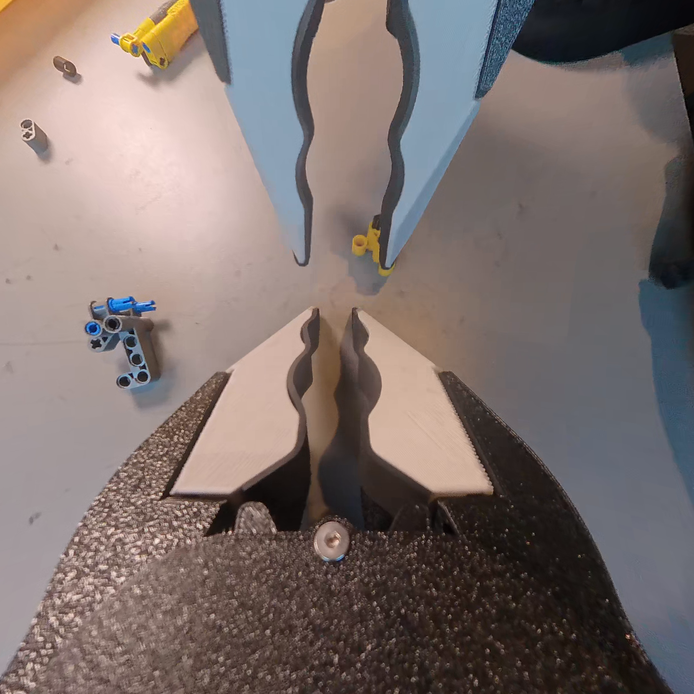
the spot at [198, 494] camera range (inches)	2.5
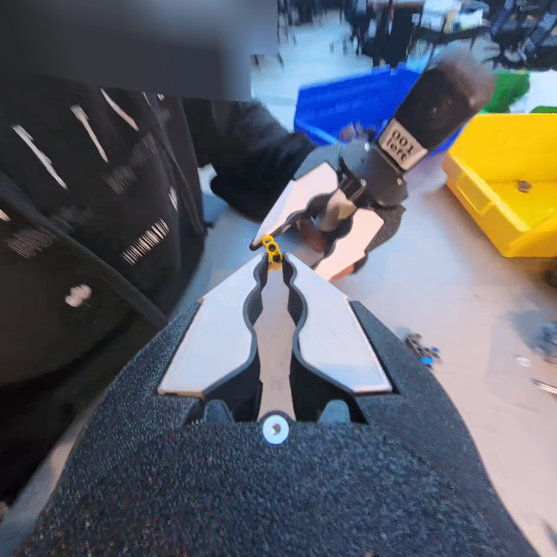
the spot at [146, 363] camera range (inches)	2.8
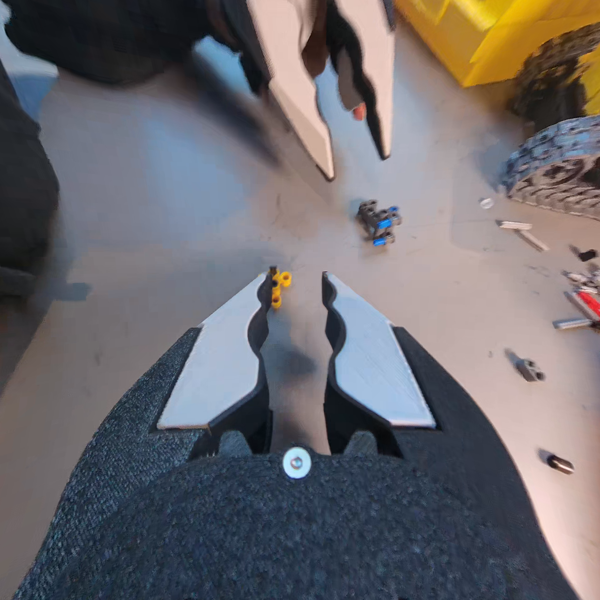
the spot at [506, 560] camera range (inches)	1.6
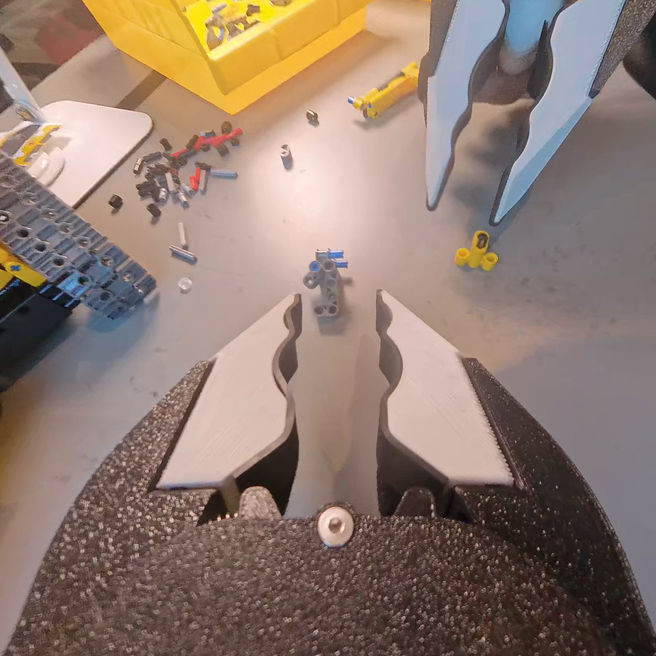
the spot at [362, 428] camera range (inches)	6.3
